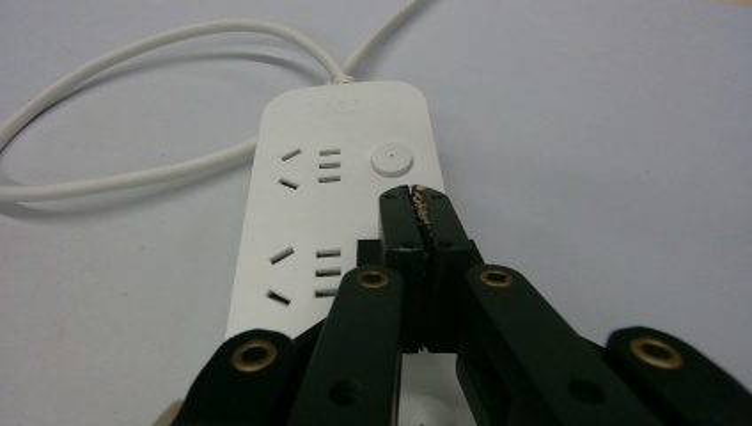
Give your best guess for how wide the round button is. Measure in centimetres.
About 1.3 cm, judging by the image.
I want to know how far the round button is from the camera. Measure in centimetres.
Approximately 12.8 cm.
